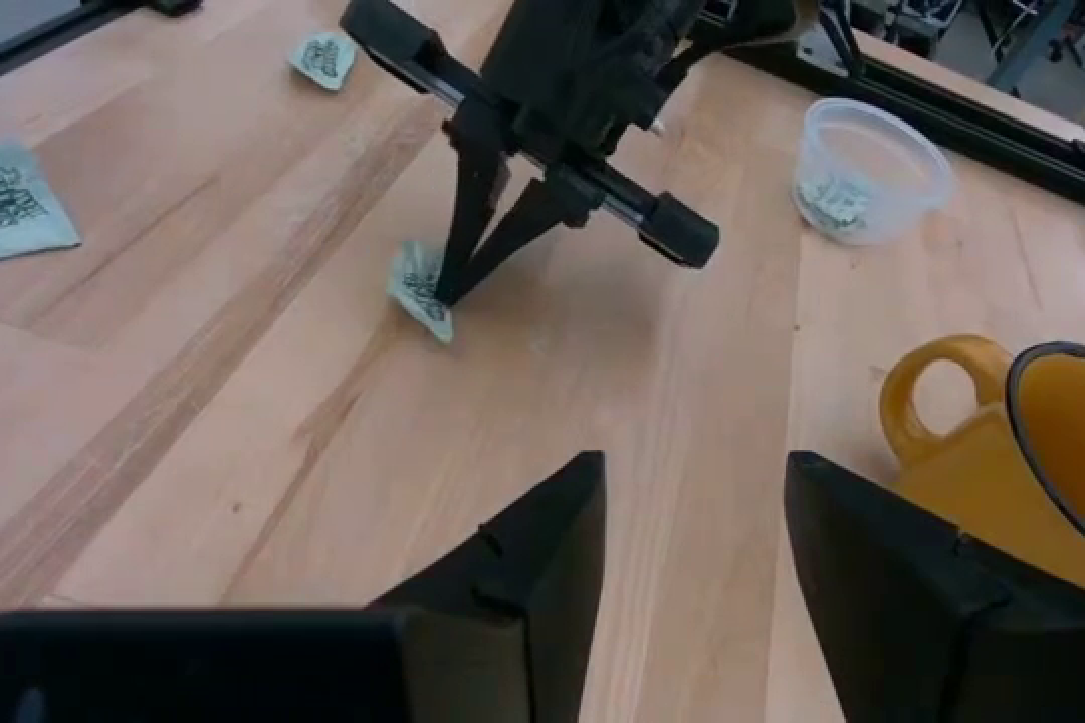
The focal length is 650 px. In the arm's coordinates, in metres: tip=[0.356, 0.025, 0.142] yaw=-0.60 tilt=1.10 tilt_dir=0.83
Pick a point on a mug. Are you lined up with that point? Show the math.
Mug: at (1083, 474)
Going straight down, the gripper lands at: (544, 698)
Error right in the picture: about 0.231 m
Error up in the picture: about 0.098 m
Picture right, in the arm's axes = (cos(yaw), sin(yaw)) = (cos(-0.60), sin(-0.60)) = (0.825, -0.565)
Picture up, in the arm's axes = (-sin(yaw), cos(yaw)) = (0.565, 0.825)
Move = error right * picture right + error up * picture up = 0.231 * (0.825, -0.565) + 0.098 * (0.565, 0.825) = (0.246, -0.050) m
Goal = tip + move = (0.356, 0.025) + (0.246, -0.050) = (0.602, -0.025) m
Distance to move = sqrt(0.246^2 + (-0.050)^2) = 0.251 m
Lined up (within 0.02 m)? 0.251 >= 0.02, so no
